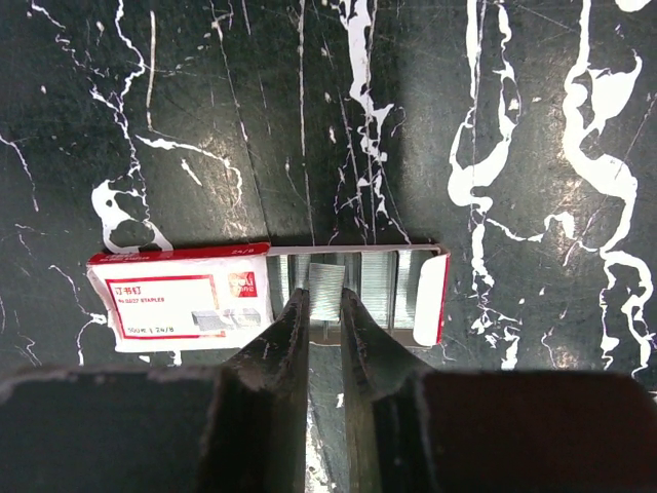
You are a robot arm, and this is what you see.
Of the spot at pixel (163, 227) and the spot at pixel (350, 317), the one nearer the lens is the spot at pixel (350, 317).
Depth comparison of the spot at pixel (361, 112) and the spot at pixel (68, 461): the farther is the spot at pixel (361, 112).
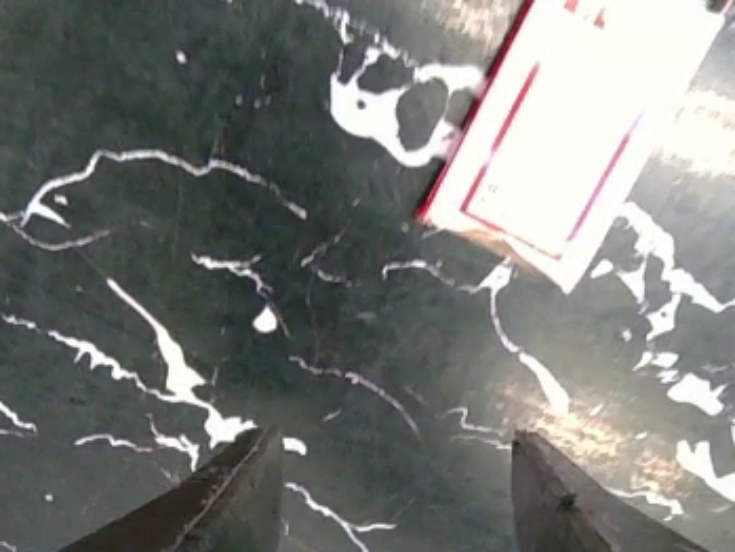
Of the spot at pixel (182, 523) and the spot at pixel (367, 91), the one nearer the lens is the spot at pixel (182, 523).
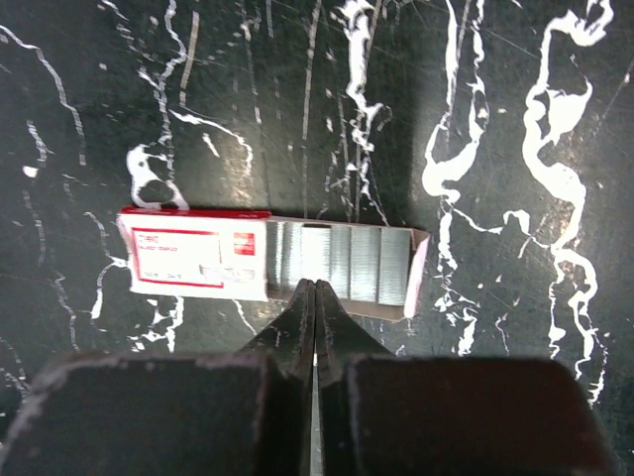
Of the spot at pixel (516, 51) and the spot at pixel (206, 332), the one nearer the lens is the spot at pixel (516, 51).
